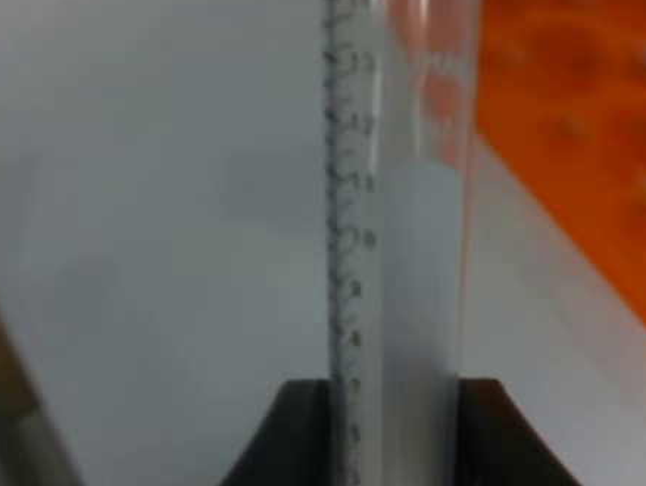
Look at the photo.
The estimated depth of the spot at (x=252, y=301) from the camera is 36.9 centimetres.
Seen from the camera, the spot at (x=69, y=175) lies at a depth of 41.4 centimetres.
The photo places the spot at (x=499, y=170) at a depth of 35.0 centimetres.
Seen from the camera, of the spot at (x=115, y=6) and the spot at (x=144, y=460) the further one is the spot at (x=115, y=6).
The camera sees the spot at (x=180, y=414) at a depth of 36.6 centimetres.
